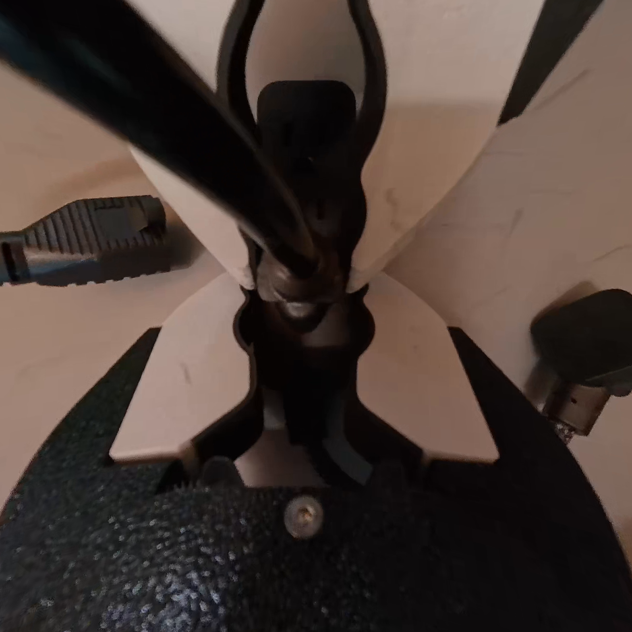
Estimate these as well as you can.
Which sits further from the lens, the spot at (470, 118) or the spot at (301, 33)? the spot at (301, 33)
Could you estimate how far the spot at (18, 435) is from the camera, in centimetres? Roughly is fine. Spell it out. fourteen centimetres
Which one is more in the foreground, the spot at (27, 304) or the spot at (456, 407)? the spot at (456, 407)
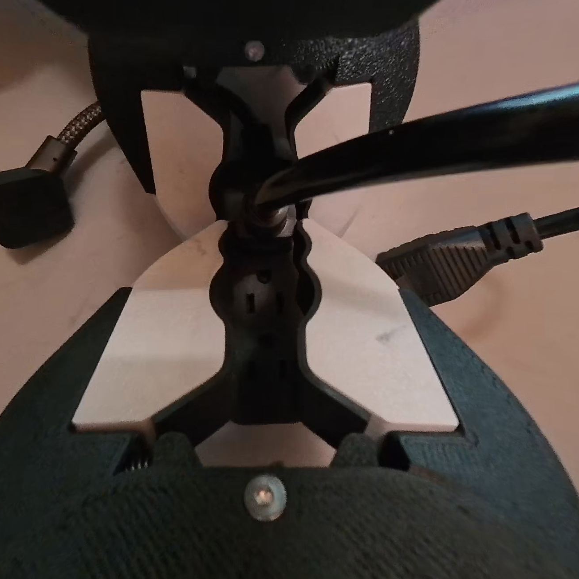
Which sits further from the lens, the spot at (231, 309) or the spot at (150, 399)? the spot at (231, 309)
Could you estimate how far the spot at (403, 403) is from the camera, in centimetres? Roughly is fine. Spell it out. seven centimetres
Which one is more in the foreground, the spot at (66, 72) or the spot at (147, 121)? the spot at (147, 121)
